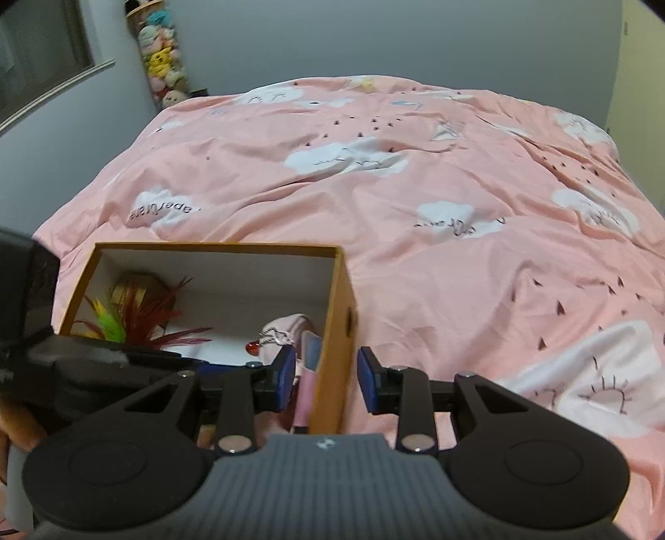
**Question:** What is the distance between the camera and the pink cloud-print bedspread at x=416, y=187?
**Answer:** 51.4 cm

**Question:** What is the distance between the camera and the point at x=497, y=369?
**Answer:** 24.9 cm

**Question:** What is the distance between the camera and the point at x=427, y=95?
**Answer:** 82.1 cm

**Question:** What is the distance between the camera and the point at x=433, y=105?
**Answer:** 73.6 cm

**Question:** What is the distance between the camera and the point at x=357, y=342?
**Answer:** 28.5 cm

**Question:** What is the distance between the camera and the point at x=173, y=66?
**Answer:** 156.8 cm

